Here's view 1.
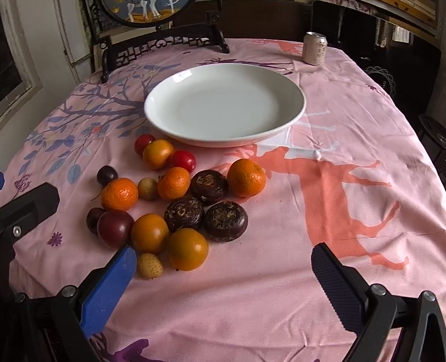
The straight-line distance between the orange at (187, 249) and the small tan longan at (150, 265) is 1.5 in.
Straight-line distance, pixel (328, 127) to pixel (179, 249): 11.0 in.
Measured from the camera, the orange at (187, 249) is 6.6 in away.
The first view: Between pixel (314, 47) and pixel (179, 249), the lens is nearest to pixel (179, 249).
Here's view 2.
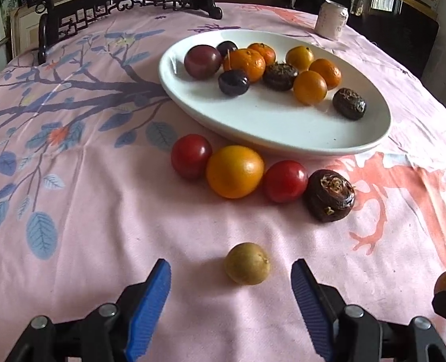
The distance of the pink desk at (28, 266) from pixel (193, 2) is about 23.4 in.
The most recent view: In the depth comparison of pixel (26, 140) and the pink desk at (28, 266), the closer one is the pink desk at (28, 266).
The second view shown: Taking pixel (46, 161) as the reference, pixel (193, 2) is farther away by 11.3 in.
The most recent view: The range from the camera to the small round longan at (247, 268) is 4.9 in.
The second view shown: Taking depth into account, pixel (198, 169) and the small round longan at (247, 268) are 3.0 in apart.
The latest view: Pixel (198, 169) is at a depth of 6.6 in.
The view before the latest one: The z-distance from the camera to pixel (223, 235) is 7.3 in.
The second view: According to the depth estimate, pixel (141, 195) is 6.6 in from the camera.
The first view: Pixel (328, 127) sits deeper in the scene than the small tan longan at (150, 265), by 5.2 in.
